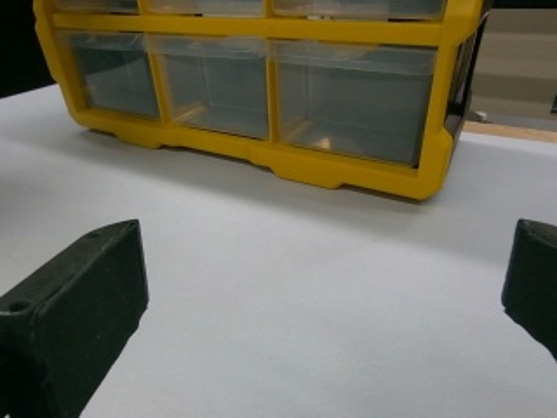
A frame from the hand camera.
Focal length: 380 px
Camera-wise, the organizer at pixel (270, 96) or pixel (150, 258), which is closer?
pixel (150, 258)
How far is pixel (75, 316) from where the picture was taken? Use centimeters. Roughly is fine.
7 centimeters
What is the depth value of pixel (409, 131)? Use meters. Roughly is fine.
0.26 meters
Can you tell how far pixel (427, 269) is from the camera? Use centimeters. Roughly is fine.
21 centimeters
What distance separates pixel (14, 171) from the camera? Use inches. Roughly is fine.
14 inches
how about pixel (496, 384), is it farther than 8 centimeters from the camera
yep
